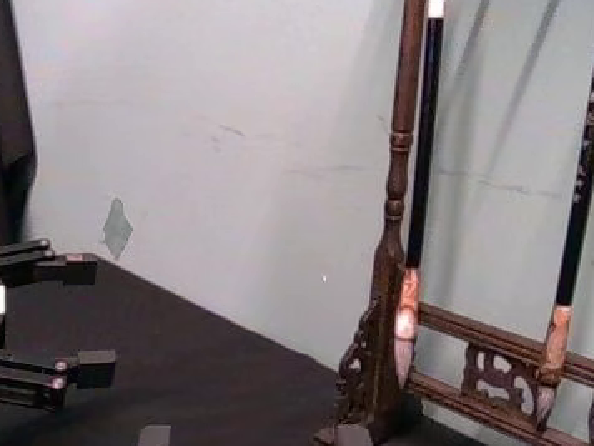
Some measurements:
the camera and the spot at (x=85, y=428) less than 20 cm apart? Write 1 for yes and 0 for no.

0

Measure the spot at (x=148, y=277) to the spot at (x=366, y=198), straight line. I need it in cm.

approx. 33.3 cm

Depth to the spot at (x=573, y=77), please. I need it in cm.

approx. 37.9 cm

Work out whether the spot at (x=148, y=277) or the spot at (x=49, y=222) is the more distant one.

the spot at (x=49, y=222)

What's the range from the camera to the spot at (x=205, y=5) (cm)?

approx. 59.2 cm

Distance of the spot at (x=298, y=300) from the lens (cm)?

approx. 56.4 cm

